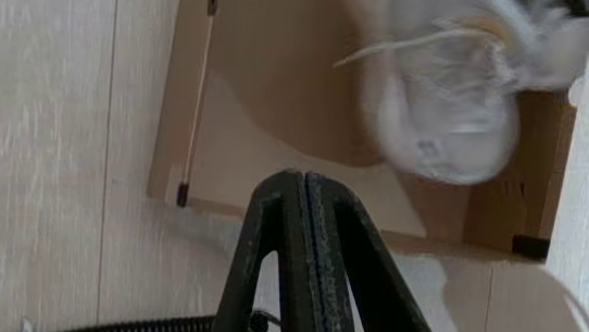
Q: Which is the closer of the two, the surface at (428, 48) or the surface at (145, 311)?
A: That would be the surface at (428, 48).
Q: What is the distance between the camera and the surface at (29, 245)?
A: About 617 millimeters from the camera.
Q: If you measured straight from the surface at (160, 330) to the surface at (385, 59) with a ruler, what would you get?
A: About 319 millimeters apart.
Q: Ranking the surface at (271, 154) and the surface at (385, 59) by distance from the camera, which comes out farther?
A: The surface at (271, 154) is the more distant one.
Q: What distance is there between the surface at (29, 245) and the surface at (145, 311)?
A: The distance is about 124 millimeters.
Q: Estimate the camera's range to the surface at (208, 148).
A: Somewhere near 666 millimeters.
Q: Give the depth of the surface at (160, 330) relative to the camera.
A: 649 millimeters from the camera.
